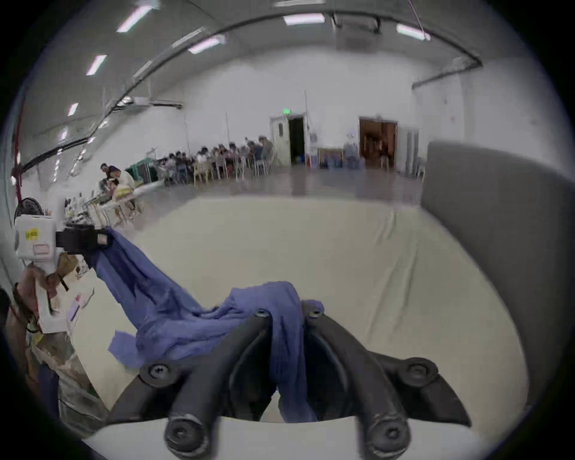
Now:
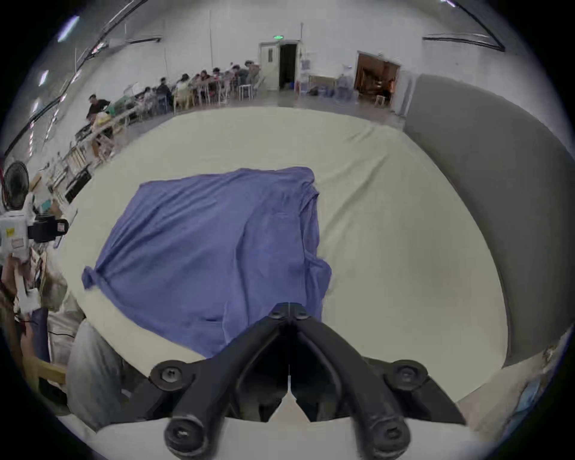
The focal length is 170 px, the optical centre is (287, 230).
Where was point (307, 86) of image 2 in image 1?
[317, 159]
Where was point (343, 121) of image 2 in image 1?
[366, 211]
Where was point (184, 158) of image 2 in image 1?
[214, 270]
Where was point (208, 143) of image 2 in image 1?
[237, 251]
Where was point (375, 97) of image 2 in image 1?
[379, 160]
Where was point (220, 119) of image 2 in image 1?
[245, 214]
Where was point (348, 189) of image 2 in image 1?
[390, 315]
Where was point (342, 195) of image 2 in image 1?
[385, 324]
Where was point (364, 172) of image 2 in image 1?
[401, 285]
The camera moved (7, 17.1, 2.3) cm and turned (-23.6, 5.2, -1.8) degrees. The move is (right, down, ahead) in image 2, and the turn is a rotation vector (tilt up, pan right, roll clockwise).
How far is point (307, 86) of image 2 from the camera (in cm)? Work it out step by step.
In image 1: (317, 159)
Lens distortion: too large to triangulate
Depth ~ 462.2 cm
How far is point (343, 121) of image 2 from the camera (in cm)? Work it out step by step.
In image 1: (366, 211)
Lens distortion: too large to triangulate
Depth ~ 86.5 cm
